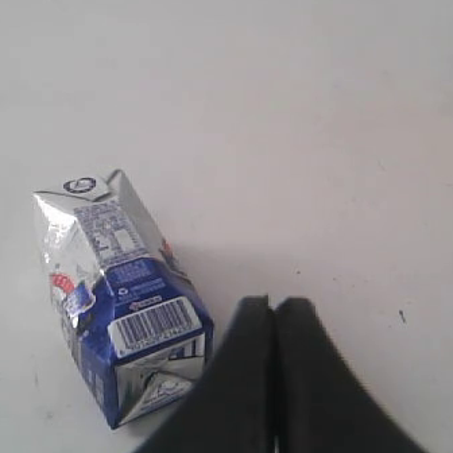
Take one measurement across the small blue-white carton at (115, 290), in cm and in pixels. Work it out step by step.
Actual size ≈ 5.0 cm
Opposite edges: (60, 319), (175, 261)
Apparent size = sqrt((175 - 60)^2 + (319 - 261)^2) = 129 px
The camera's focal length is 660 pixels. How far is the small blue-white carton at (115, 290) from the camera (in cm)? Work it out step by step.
Distance from the camera = focal length * actual size / apparent size = 660 * 5.0 / 129 = 25.6 cm
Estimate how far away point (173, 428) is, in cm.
7.6
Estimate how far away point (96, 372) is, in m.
0.247
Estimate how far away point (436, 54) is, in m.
0.572
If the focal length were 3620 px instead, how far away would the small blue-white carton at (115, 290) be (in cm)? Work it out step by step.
Distance from the camera = focal length * actual size / apparent size = 3620 * 5.0 / 129 = 140.3 cm
